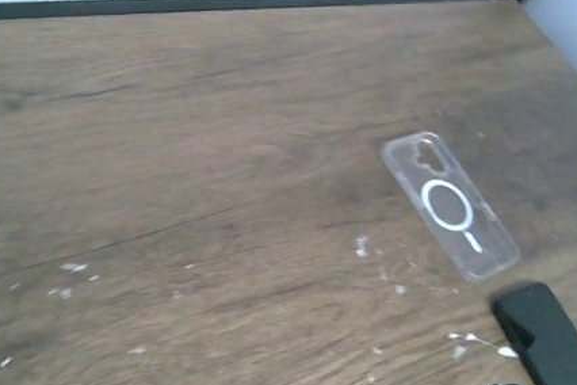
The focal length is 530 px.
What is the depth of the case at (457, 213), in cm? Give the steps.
Real size ≈ 15.5 cm
Opposite edges: (405, 136), (497, 272)
Size in the image = sqrt((497 - 405)^2 + (272 - 136)^2) = 164 px
Depth = focal length * real size / size in the image = 530 * 15.5 / 164 = 50.1 cm
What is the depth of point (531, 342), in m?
0.446
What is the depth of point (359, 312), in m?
0.416
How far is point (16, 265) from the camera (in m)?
0.349
